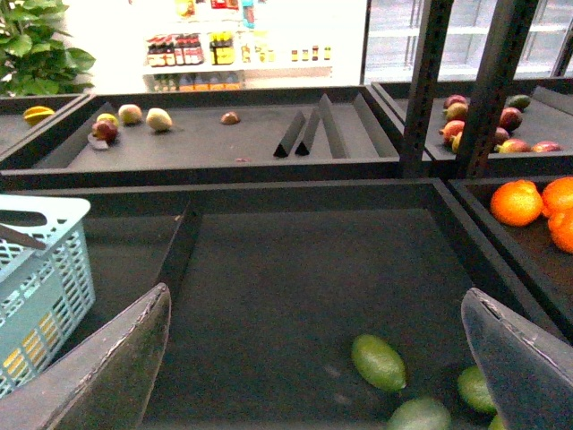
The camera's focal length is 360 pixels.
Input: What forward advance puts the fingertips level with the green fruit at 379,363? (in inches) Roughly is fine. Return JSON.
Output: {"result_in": 9}
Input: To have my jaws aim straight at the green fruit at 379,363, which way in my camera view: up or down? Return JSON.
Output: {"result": "down"}
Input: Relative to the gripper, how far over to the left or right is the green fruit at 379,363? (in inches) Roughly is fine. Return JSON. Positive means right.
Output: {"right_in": 5}
